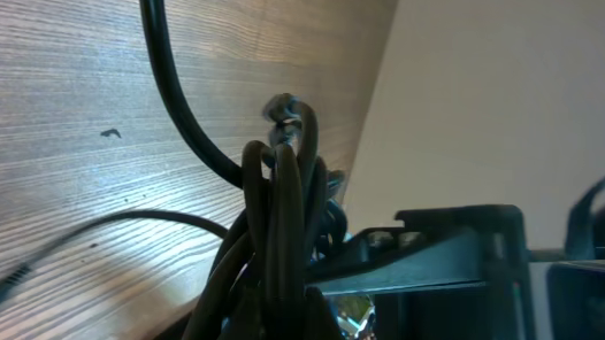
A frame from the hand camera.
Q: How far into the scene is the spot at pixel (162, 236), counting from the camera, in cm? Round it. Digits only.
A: 40
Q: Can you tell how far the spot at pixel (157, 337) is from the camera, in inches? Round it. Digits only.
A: 18
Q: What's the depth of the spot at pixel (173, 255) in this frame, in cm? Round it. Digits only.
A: 43
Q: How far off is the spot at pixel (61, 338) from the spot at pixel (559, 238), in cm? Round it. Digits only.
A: 85
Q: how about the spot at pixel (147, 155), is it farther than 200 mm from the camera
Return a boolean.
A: True
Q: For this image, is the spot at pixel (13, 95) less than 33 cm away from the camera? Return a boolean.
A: True
